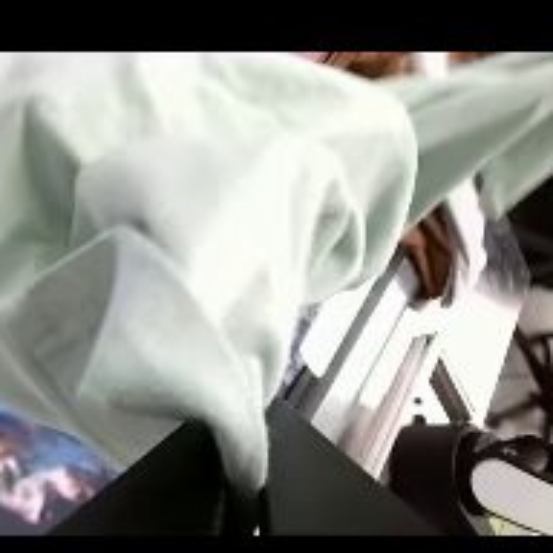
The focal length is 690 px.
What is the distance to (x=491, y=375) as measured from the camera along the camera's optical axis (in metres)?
0.969

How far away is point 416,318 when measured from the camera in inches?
32.23

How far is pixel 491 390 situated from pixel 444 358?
168mm

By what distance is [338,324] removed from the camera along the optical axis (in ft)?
2.253

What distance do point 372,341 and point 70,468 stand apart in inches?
15.12

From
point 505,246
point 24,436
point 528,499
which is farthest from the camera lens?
point 505,246

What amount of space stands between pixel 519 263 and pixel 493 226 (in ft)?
0.382

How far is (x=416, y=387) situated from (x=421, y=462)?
0.106 m

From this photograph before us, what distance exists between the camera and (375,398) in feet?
2.429

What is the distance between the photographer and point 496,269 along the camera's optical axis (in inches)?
40.04

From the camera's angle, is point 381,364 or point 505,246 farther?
point 505,246

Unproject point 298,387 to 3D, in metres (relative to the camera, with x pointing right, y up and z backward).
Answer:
(0.020, -0.101, -0.631)

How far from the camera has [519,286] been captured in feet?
3.562

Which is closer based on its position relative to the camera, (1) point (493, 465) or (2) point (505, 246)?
(1) point (493, 465)

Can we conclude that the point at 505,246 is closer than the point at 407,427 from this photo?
No

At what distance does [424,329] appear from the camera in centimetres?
82.3

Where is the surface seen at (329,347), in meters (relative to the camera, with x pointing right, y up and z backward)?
(0.051, -0.068, -0.672)

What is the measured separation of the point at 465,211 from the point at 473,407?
0.267m

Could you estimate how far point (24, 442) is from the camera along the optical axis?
0.412 meters

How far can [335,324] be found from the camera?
0.684 metres

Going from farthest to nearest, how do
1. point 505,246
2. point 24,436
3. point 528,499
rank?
1. point 505,246
2. point 528,499
3. point 24,436

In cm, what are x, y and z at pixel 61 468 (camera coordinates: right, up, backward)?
(-13.7, -12.3, -43.2)

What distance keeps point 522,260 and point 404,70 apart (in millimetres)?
530
